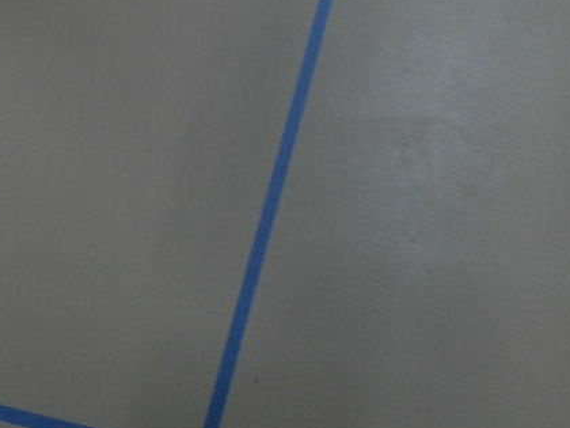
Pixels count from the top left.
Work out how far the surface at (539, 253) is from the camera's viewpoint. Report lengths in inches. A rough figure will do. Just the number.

16

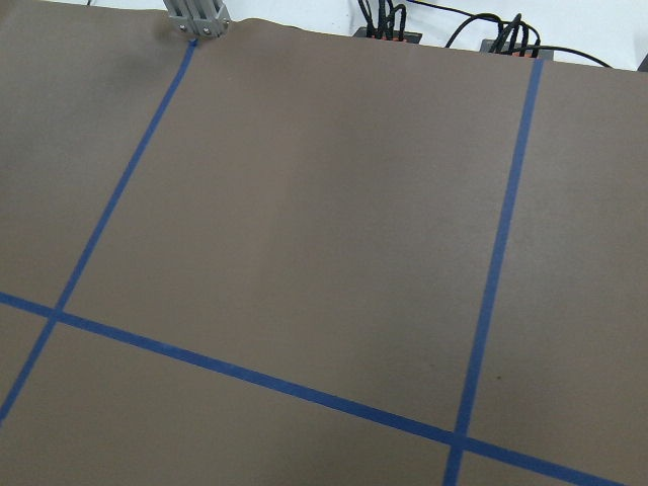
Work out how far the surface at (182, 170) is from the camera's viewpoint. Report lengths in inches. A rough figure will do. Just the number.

20

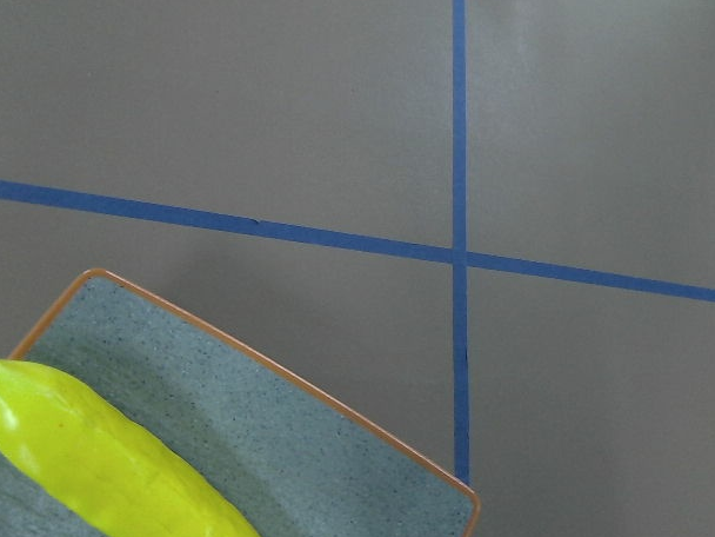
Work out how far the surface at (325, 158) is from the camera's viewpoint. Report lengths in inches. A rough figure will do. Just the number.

14

